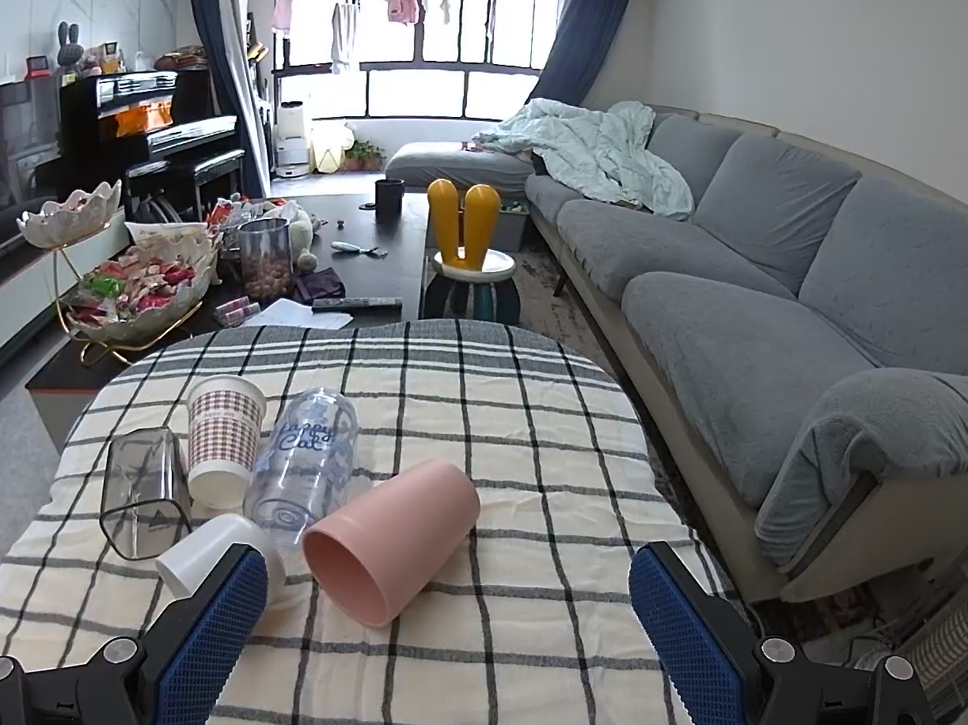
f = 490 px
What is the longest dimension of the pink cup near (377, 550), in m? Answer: 0.121 m
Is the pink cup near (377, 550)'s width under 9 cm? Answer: yes
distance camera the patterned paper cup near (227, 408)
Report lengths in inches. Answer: 14.4 in
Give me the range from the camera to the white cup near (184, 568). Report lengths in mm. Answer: 239 mm
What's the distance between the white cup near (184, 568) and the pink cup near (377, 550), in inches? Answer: 4.5 in
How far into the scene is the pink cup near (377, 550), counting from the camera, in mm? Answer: 263 mm
